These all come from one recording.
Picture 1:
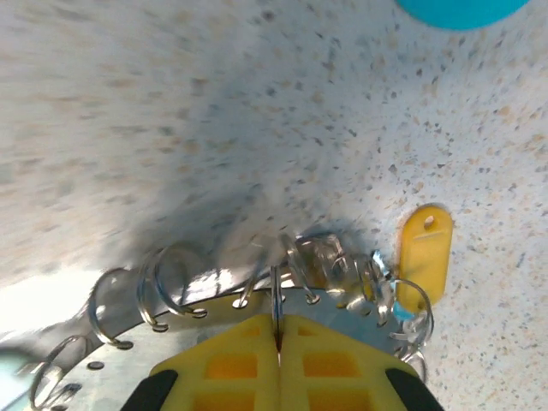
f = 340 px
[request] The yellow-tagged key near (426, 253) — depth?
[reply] 13.6 centimetres.
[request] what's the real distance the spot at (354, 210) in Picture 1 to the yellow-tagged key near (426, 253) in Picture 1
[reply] 3.9 centimetres.
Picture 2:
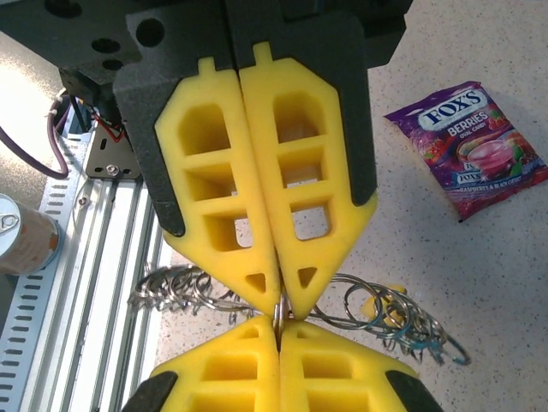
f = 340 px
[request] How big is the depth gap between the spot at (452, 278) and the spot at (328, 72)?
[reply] 30.9 centimetres.
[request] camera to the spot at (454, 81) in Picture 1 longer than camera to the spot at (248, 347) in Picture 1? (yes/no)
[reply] Yes.
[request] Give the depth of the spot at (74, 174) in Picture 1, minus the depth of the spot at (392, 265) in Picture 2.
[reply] -28.5 centimetres.
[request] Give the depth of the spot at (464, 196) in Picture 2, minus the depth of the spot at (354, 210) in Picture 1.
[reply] 26.4 centimetres.
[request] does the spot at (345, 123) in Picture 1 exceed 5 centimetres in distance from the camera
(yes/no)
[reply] Yes.
